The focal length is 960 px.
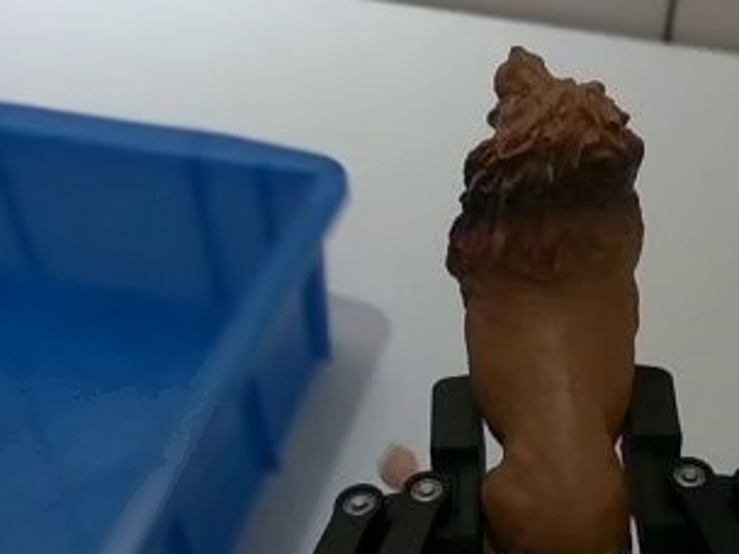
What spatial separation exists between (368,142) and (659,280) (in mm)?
149

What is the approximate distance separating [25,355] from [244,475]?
0.341 feet

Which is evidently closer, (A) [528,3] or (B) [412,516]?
(B) [412,516]

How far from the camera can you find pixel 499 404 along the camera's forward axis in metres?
0.157

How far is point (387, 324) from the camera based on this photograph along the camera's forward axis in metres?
0.356

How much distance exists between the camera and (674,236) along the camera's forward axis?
1.248 ft

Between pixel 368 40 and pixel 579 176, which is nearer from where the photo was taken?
pixel 579 176

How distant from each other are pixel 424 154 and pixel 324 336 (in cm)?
12.6

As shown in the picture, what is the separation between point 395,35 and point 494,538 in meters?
0.390

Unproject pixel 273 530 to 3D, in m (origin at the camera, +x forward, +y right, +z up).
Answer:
(0.299, -0.027, -0.074)

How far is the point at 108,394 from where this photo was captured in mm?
336

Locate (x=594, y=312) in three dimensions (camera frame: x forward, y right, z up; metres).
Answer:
(0.156, 0.037, -0.006)

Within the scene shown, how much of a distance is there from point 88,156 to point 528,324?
0.705 feet

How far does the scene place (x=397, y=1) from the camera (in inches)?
21.31

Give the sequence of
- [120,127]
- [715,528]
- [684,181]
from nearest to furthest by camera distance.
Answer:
[715,528] → [120,127] → [684,181]

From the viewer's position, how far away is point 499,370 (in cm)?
15.8

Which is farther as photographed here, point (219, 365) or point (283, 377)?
point (283, 377)

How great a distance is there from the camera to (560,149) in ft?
0.503

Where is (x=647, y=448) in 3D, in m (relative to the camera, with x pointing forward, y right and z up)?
(0.152, 0.044, -0.028)

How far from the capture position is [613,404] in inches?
6.08

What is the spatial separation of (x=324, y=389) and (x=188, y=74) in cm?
21.9

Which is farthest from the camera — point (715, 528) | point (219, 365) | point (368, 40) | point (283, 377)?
point (368, 40)

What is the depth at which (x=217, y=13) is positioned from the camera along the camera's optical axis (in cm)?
52.7
